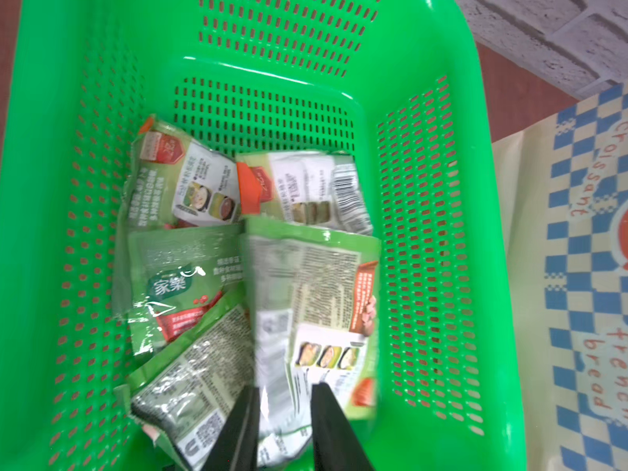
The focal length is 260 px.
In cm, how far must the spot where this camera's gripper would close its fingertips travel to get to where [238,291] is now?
10.1

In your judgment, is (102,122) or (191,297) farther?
(191,297)

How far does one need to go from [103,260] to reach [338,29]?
23.0 cm

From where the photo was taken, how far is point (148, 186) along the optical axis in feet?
0.524

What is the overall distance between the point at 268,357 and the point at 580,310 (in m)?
0.203

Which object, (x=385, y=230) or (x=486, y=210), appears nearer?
(x=486, y=210)

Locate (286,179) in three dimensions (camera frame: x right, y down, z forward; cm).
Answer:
(-2.1, -3.8, 19.4)

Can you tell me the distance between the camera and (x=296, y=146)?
0.241m

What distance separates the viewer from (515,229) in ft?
0.769

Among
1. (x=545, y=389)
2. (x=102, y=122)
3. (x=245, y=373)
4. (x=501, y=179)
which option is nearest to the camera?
(x=102, y=122)

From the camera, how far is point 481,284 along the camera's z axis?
0.190m

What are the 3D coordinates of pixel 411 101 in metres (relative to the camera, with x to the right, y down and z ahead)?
(0.084, -0.110, 0.245)

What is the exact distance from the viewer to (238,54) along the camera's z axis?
216 mm

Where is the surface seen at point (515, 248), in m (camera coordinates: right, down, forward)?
(0.161, 0.010, 0.230)

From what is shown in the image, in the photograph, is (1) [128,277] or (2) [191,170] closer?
(1) [128,277]

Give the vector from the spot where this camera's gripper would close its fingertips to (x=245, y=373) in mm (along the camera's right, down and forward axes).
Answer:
(-36, 32, 73)

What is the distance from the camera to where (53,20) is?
0.341 feet

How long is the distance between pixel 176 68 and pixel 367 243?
7.79 inches

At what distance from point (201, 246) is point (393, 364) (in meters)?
0.190

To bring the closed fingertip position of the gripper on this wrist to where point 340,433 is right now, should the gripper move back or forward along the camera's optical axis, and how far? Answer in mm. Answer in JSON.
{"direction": "back", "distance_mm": 26}

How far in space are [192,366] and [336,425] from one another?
0.393ft

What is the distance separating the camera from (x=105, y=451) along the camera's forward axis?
136mm

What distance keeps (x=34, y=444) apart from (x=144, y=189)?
124 mm

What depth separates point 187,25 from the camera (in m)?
0.185

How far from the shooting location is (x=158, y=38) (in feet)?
0.593

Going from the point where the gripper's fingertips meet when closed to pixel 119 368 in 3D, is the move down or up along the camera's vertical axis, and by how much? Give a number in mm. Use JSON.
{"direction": "down", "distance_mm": 23}

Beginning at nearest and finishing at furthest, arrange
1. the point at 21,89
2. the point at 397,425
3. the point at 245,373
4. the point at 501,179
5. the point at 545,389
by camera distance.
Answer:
the point at 21,89, the point at 245,373, the point at 545,389, the point at 397,425, the point at 501,179
